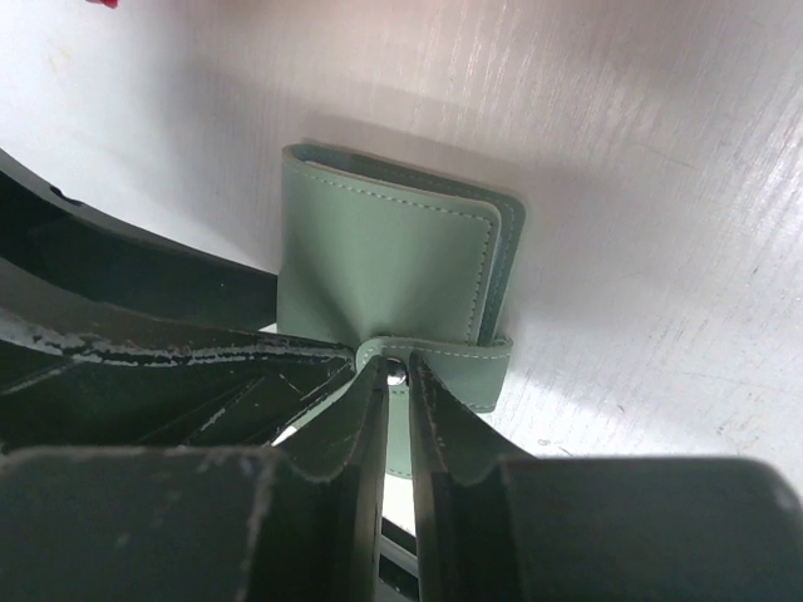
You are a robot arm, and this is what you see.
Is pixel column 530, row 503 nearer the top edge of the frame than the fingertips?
no
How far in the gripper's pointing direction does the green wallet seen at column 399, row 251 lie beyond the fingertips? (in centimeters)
approximately 2.0 centimeters
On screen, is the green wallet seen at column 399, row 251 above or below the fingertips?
above
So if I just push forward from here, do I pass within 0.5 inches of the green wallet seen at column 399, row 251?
no
